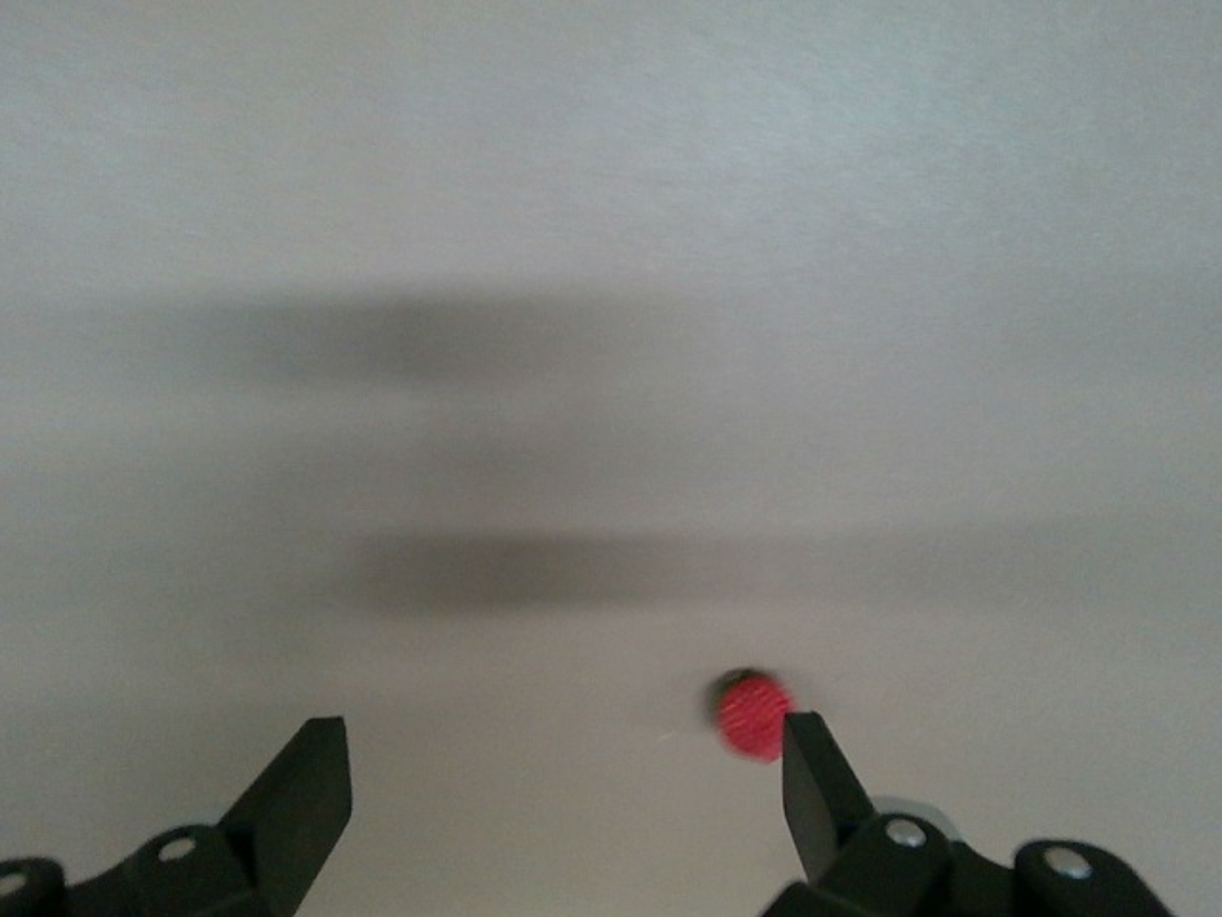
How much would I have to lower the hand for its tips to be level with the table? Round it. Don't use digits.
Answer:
Twelve centimetres.
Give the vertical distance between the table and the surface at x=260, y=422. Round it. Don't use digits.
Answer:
Zero centimetres.
